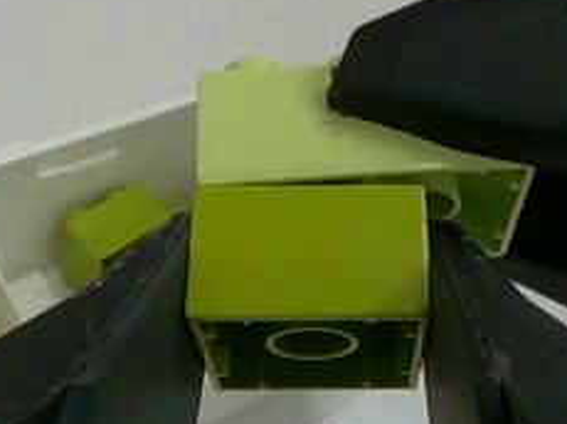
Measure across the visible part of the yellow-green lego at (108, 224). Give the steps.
Real span ≈ 3.8 cm
Opposite edges: (63, 264), (147, 192)
Span in pixels = √((147 - 63)² + (264 - 192)²) = 111 px
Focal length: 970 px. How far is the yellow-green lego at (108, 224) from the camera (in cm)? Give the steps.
Depth = focal length · real span / span in pixels = 970 · 3.8 / 111 = 33.2 cm
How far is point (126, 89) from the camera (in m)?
0.418
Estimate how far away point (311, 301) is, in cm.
12.5
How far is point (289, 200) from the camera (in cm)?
13.1
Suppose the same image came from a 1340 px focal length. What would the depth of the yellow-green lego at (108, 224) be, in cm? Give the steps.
Depth = focal length · real span / span in pixels = 1340 · 3.8 / 111 = 45.9 cm
